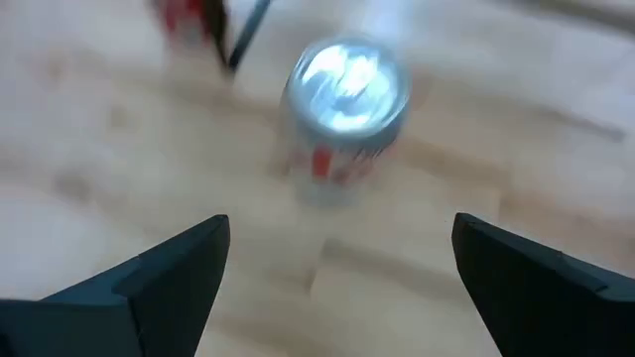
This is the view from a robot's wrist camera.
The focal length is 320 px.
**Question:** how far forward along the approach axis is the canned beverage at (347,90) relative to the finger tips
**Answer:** Measured along the approach axis, the fingertips are short of the canned beverage at (347,90) by 5.6 cm.

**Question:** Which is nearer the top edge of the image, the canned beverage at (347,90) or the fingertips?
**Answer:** The canned beverage at (347,90) is nearer the top of the image than the fingertips.

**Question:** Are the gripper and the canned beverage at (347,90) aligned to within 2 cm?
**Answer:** No

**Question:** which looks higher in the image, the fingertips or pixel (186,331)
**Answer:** The fingertips are higher in the image.

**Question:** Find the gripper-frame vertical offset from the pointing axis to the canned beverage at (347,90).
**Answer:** For the arm to point straight at the canned beverage at (347,90), its up/down shift in the tool frame is 4.1 cm up.

